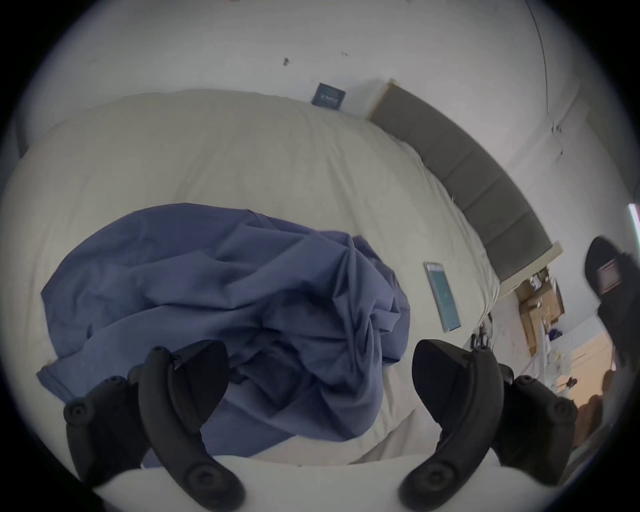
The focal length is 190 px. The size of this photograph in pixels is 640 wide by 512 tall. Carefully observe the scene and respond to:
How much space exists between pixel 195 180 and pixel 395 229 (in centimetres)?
38.9

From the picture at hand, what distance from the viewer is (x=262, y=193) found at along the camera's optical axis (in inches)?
10.94

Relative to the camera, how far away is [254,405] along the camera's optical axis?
131 millimetres

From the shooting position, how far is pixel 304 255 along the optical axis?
18.4 centimetres

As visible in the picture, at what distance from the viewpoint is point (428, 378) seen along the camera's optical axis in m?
0.07

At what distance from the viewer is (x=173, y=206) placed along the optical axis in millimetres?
192

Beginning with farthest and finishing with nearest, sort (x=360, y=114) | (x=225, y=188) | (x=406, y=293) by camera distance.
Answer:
1. (x=360, y=114)
2. (x=406, y=293)
3. (x=225, y=188)

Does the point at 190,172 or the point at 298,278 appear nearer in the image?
the point at 298,278

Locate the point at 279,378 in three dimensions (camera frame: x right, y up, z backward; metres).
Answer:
(-0.039, -0.118, -0.157)

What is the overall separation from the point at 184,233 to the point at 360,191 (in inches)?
13.73

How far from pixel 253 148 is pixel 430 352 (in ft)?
1.35

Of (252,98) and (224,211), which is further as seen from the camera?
(252,98)

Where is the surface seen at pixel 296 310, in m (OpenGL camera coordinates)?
(-0.022, -0.051, -0.173)

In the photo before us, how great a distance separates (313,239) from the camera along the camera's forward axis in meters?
0.19

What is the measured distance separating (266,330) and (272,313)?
20 millimetres

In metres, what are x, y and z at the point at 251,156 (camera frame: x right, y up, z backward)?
(-0.129, 0.189, -0.312)

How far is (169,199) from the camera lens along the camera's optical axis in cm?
20.0

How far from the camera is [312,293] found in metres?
0.18

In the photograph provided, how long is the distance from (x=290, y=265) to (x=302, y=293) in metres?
0.03

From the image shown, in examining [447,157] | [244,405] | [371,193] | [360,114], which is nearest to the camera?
[244,405]

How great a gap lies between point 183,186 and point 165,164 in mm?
78

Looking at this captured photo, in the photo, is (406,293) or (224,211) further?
(406,293)

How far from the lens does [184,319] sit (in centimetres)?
13.4
